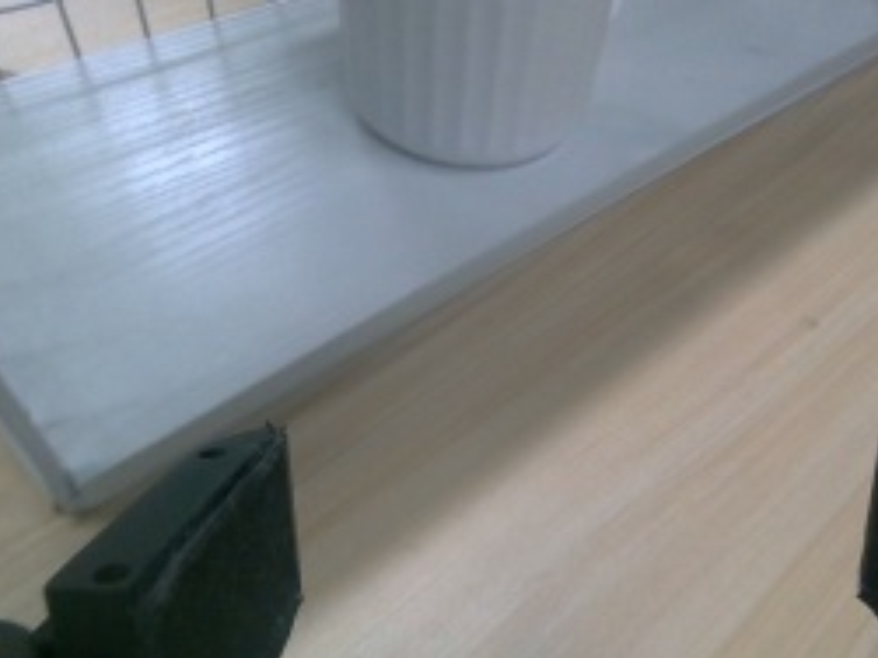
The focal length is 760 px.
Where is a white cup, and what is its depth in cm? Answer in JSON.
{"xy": [470, 71], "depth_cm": 20.8}
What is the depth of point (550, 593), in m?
0.18
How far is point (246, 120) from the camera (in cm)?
24.3
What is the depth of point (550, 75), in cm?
21.8
